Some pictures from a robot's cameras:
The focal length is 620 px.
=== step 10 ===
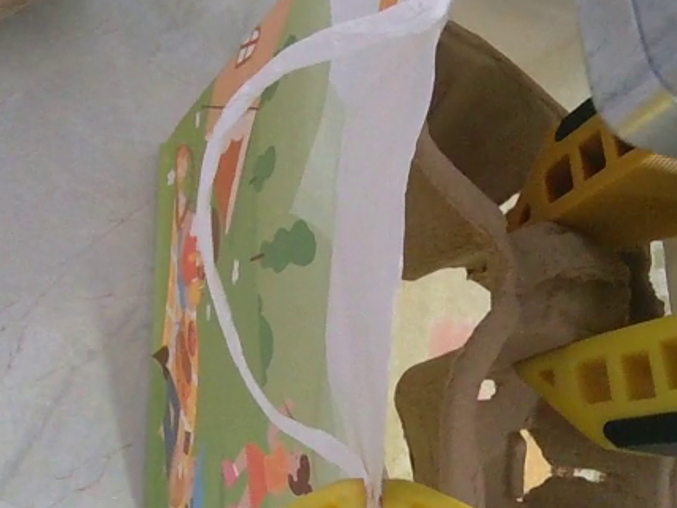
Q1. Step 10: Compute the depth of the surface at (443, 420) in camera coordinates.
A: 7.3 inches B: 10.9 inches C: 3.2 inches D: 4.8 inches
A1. D

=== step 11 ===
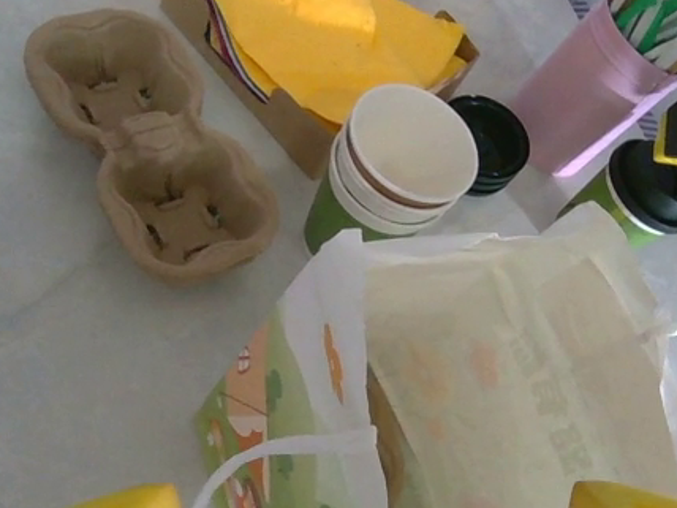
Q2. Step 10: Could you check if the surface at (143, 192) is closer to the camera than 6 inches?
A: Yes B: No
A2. B

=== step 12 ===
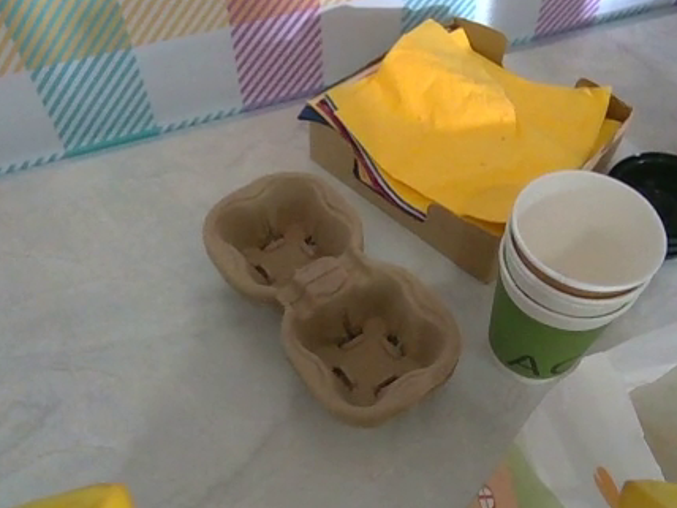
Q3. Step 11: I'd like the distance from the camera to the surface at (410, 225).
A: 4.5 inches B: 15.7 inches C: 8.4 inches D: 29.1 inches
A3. B

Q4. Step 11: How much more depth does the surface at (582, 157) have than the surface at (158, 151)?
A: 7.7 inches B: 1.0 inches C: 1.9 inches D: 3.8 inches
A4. A

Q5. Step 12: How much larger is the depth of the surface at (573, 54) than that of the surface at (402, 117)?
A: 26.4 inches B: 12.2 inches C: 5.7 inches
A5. C

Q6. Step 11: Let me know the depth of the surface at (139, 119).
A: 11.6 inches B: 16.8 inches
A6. B

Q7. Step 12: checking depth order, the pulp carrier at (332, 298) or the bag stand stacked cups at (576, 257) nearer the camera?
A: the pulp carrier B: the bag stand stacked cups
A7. B

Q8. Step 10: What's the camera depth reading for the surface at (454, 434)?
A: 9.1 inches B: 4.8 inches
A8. B

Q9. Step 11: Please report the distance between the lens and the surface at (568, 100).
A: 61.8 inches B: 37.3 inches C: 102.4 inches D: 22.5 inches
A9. D

